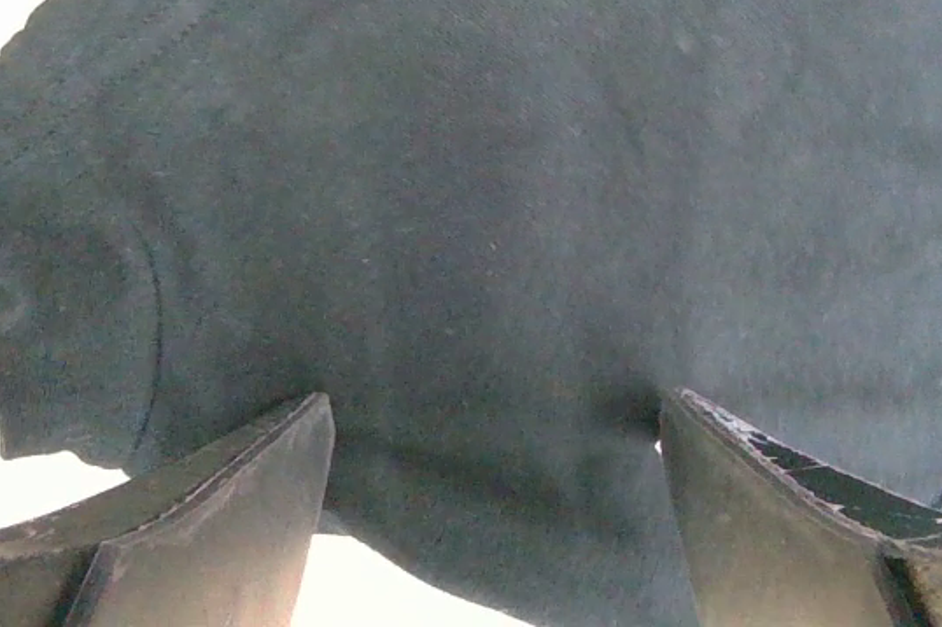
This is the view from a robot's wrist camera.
Right or left: which way to slide the gripper toward the cloth seen at (x=608, y=93)? Right
how far forward along the gripper's axis is the cloth seen at (x=608, y=93) relative to the finger tips
(Unit: mm) Roughly is fine. 33 millimetres
